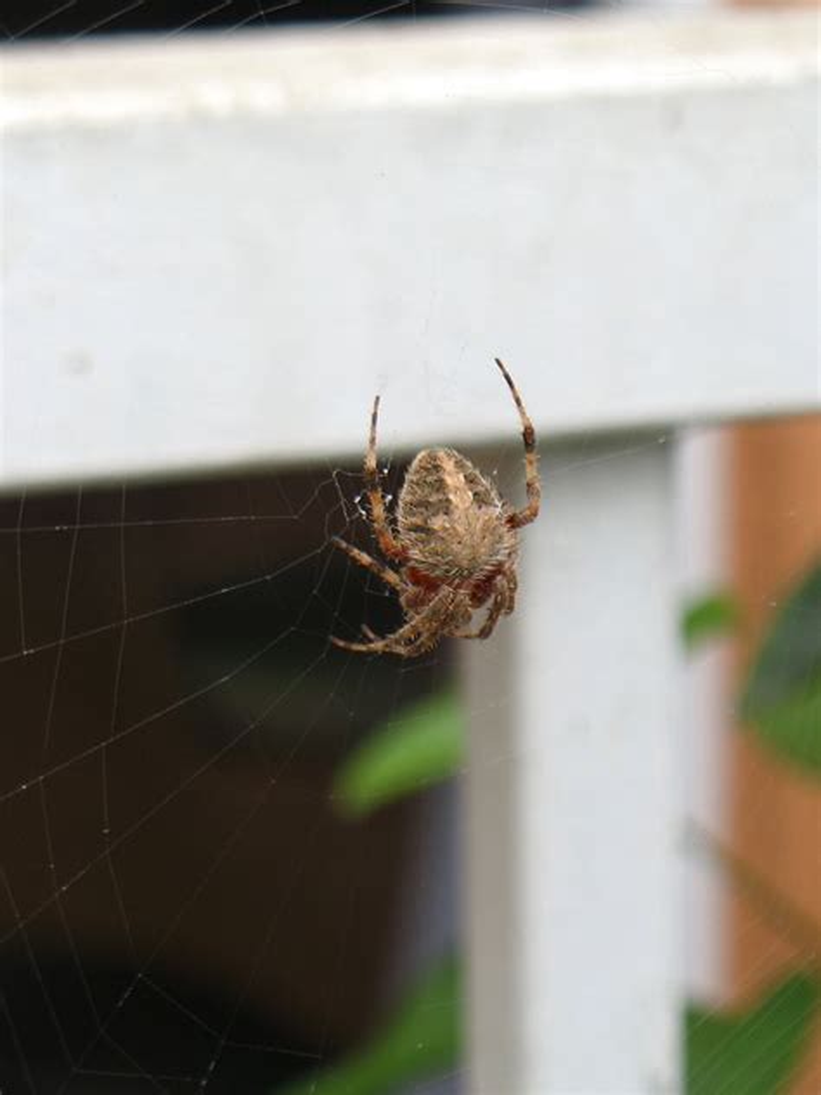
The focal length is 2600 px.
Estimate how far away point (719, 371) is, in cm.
19.9
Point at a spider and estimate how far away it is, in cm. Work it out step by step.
Position in the image: (446, 543)
Endpoints: (407, 657), (504, 369)
Size in pixels = √((504 - 407)² + (657 - 369)²) = 304 px
Real size ≈ 2.9 cm
Distance from the camera = focal length × real size / size in pixels = 2600 × 2.9 / 304 = 24.8 cm
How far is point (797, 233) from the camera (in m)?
0.20
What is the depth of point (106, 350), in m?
0.18
